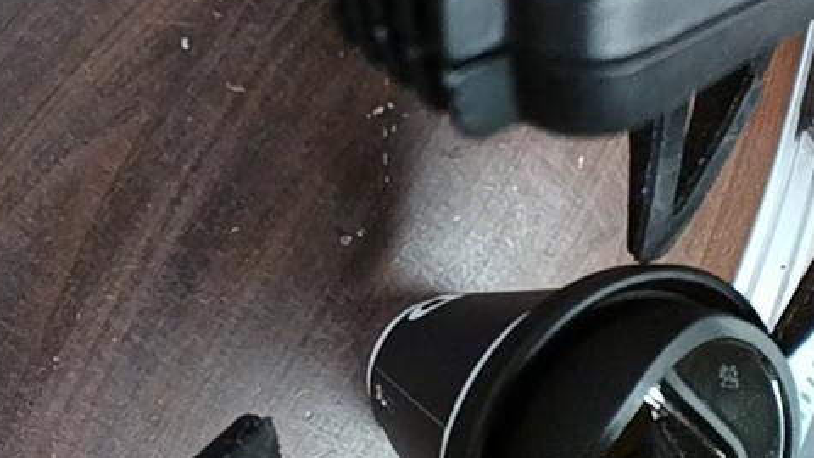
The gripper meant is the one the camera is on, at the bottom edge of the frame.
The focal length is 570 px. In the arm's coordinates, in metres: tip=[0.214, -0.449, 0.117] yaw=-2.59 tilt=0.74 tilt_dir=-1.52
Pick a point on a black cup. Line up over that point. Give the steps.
Black cup: pixel (507, 397)
Going straight down, the gripper lands at: (459, 452)
Gap right in the image ≈ 0.009 m
Gap up in the image ≈ 0.010 m
Image right, in the arm's axes = (cos(yaw), sin(yaw)) = (cos(-2.59), sin(-2.59)) = (-0.852, -0.524)
Image up, in the arm's axes = (-sin(yaw), cos(yaw)) = (0.524, -0.852)
Move = gap right * image right + gap up * image up = 0.009 * (-0.852, -0.524) + 0.010 * (0.524, -0.852) = (-0.002, -0.013) m
New position = tip + move = (0.214, -0.449) + (-0.002, -0.013) = (0.212, -0.462) m
Length of the move = sqrt((-0.002)^2 + (-0.013)^2) = 0.013 m
Lined up to begin with (within 0.02 m)? 0.013 < 0.02, so yes
